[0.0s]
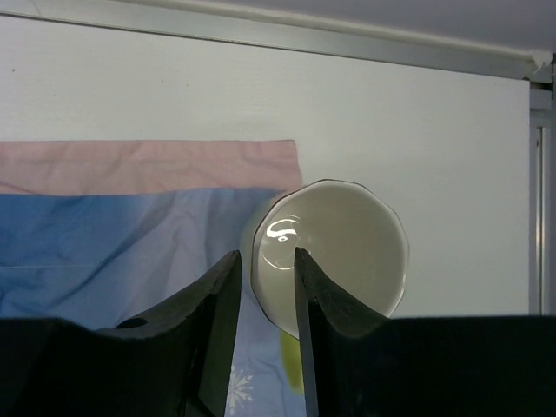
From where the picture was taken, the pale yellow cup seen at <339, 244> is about 23.8cm away.
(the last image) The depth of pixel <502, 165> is 33.2cm.
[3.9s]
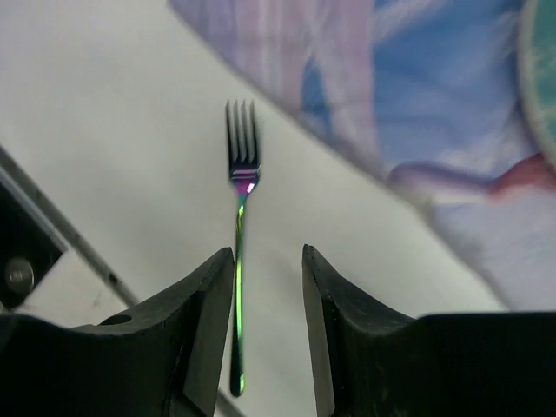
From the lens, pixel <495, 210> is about 20.4cm away.
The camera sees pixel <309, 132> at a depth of 23.4cm.
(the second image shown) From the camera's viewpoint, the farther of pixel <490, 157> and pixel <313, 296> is pixel <490, 157>.
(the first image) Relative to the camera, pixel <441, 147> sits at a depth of 31.5cm.
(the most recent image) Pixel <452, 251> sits 21.0cm from the camera.
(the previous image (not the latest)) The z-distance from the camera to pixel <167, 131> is 25.4cm.
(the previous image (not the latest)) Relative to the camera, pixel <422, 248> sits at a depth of 30.9cm.
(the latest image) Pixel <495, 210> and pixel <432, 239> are 3.9cm apart.
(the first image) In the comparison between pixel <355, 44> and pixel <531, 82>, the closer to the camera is pixel <355, 44>.
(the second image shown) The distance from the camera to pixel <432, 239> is 21.9cm.
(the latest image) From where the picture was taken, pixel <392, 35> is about 21.7cm away.
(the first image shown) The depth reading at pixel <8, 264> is 22.2cm.
